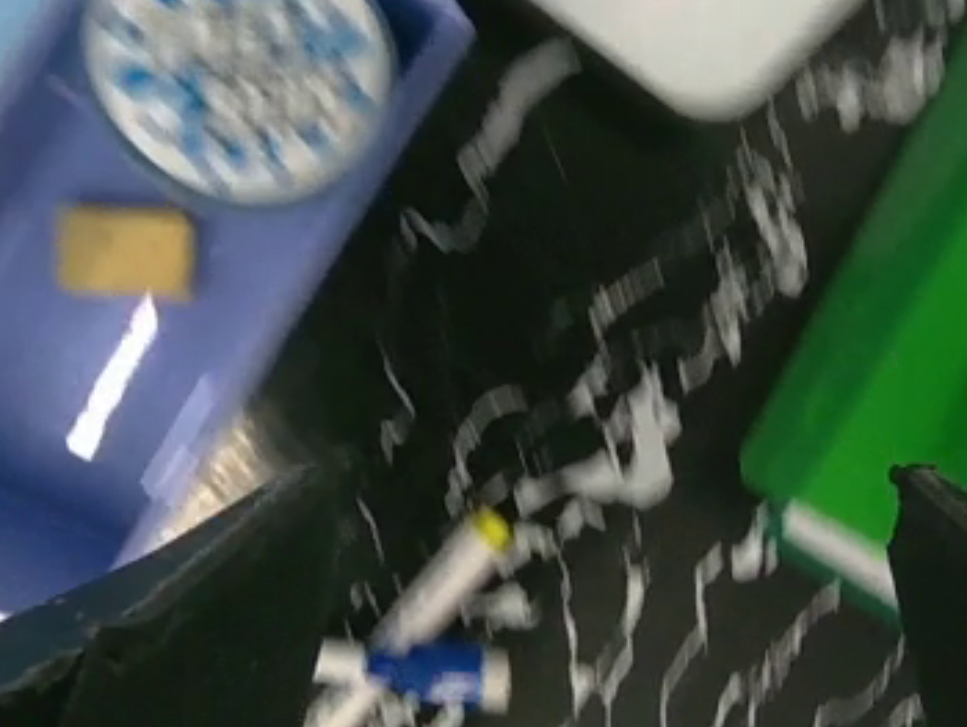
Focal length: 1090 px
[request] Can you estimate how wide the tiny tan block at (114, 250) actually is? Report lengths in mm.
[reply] 23 mm.
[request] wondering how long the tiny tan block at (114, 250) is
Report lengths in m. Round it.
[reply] 0.03 m.
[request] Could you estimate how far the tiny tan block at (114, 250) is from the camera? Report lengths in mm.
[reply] 278 mm.
